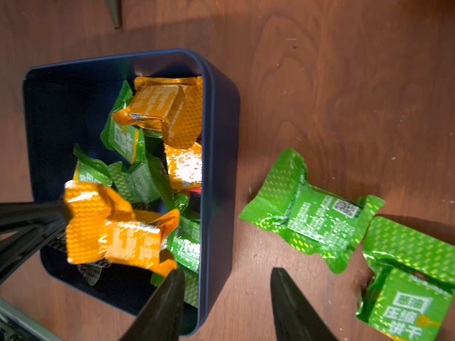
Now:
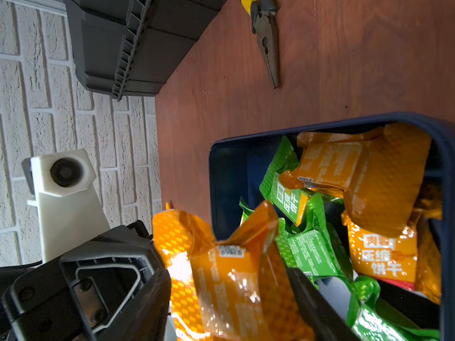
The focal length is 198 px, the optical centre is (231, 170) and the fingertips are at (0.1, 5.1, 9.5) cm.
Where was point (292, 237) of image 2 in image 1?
[128, 177]
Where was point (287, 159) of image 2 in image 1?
[125, 102]
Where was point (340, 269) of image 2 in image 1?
[162, 192]
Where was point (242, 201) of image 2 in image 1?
[78, 148]
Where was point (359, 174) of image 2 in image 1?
[176, 110]
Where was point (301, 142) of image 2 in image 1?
[137, 86]
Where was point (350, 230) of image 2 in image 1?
[168, 155]
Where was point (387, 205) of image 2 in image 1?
[189, 131]
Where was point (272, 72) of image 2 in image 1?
[112, 10]
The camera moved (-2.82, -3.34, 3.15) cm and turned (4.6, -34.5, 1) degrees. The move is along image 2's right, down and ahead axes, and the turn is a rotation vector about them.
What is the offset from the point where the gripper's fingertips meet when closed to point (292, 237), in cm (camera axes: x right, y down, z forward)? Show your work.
Same point in image 1: (128, 177)
Lens distortion: small, but non-square pixels can throw off triangulation
Depth by eye ≈ 17.2 cm
Right of the camera ≈ 5.3 cm
Down from the camera ≈ 5.5 cm
From the fingertips = (right, down, depth) − fingertips = (5.3, 5.5, 17.2) − (0.1, 5.1, 9.5) = (5.2, 0.4, 7.7) cm
Between the fingers? no
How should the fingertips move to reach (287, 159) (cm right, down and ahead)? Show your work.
Same point in image 1: (125, 102)
Lens distortion: small
With the camera's turn undone = (125, 102) rotated by (-4.6, 34.5, -1) degrees = (253, 127)
Disparity in x = 253 − 287 = -34 px
Pixels from centre = 253 − 231 = 22 px
Depth = (focal length × move right − pixels from centre × move ahead) ÷ disparity = (198 × (-2.82) − 22 × 3.15) ÷ (-34) = (-558.36 − 69.3) ÷ (-34) = -627.66 ÷ (-34) = 18.5 cm
Right of the camera = (x − centre x) × depth ÷ focal length = (287 − 231) × 18.5 ÷ 198 = 5.2 cm
Down from the camera = (y − centre y) × depth ÷ focal length = (159 − 170) × 18.5 ÷ 198 = -1.0 cm
From the fingertips = (right, down, depth) − fingertips = (5.2, -1.0, 18.5) − (0.1, 5.1, 9.5) = (5.1, -6.1, 9.0) cm
Between the fingers? no
